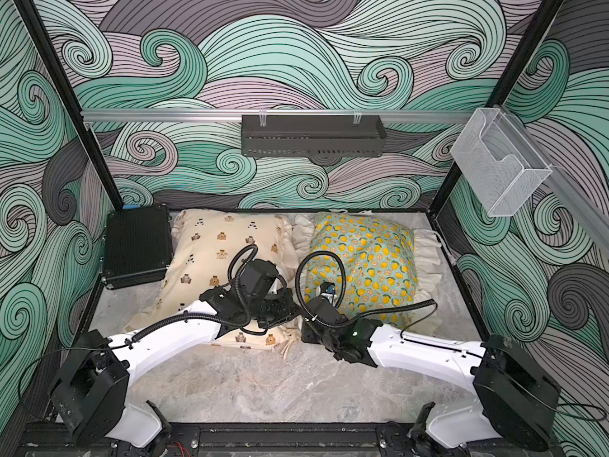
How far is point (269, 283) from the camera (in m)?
0.645
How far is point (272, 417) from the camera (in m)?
0.791
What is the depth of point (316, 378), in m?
0.850
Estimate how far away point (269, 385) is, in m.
0.839
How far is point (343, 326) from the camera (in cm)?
66.3
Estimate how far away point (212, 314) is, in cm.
56.6
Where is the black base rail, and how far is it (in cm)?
(185, 445), 73.9 cm
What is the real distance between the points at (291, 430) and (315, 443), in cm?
6.1
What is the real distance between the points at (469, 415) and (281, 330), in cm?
46.2
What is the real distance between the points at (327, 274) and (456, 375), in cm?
49.2
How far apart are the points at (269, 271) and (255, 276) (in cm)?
3.4
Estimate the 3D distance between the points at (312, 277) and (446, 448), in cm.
46.5
